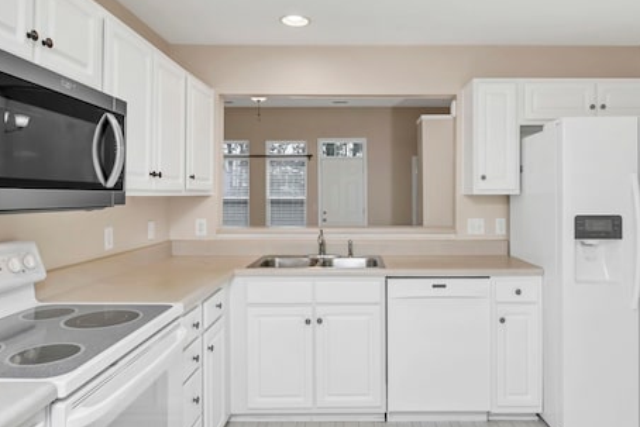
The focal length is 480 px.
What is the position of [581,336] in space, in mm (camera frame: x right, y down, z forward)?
(1334, 624, 2398)

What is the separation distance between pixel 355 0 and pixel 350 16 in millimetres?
217

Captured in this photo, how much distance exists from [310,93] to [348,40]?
0.44m

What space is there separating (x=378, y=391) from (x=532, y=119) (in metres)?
1.89

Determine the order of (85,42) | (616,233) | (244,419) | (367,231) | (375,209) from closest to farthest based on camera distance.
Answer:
(85,42)
(616,233)
(244,419)
(367,231)
(375,209)

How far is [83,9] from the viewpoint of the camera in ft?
5.95

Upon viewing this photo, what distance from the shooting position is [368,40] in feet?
10.4

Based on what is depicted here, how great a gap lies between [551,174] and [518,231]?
65cm

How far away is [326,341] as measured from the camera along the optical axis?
271 cm

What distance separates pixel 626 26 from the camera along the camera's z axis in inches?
110

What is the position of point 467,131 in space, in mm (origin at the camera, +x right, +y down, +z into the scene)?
(984, -545, 3154)

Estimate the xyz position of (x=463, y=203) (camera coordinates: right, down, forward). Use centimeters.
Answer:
(99, -7, 327)

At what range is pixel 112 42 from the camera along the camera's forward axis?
2015 mm

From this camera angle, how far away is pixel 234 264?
10.0ft

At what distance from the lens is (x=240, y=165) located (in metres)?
6.88

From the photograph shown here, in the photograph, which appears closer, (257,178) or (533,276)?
(533,276)

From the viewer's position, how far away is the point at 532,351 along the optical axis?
266 cm

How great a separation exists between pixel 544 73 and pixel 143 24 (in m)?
2.61

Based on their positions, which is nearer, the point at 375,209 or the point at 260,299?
the point at 260,299

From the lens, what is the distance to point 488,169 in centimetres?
298

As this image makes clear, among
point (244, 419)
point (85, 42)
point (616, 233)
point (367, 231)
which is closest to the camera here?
point (85, 42)

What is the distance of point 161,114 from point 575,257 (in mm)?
2237

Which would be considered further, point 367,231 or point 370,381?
point 367,231
